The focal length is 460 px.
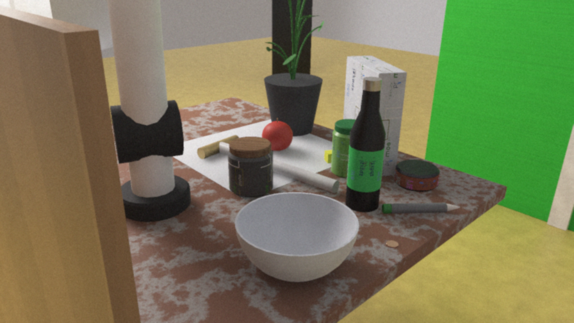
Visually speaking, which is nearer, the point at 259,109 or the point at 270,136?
the point at 270,136

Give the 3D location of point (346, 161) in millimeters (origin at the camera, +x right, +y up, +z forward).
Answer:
(118, -1, 922)

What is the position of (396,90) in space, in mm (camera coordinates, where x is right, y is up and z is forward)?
(210, 135, 884)

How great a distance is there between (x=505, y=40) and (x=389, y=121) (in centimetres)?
128.4

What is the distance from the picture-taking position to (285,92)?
110.4 centimetres

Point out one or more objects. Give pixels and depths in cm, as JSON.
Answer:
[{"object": "marker", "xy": [418, 207], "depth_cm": 80.6}, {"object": "hammer", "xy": [277, 166], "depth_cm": 94.4}, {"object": "bottle", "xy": [366, 151], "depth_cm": 77.0}, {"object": "jar", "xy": [250, 166], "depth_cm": 82.9}]

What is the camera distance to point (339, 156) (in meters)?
0.924

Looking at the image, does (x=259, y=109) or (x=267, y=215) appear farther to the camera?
(x=259, y=109)

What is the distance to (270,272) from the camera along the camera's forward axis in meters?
0.598

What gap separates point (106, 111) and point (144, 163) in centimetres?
48.2

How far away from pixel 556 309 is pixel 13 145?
1.601 meters

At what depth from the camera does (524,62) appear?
6.135ft

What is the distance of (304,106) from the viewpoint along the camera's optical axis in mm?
1127

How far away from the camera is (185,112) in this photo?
1343 millimetres

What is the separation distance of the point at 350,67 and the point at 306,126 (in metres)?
0.216

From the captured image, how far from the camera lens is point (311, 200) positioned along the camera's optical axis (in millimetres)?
720

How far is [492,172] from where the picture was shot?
2.090m

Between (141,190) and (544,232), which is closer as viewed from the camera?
(141,190)
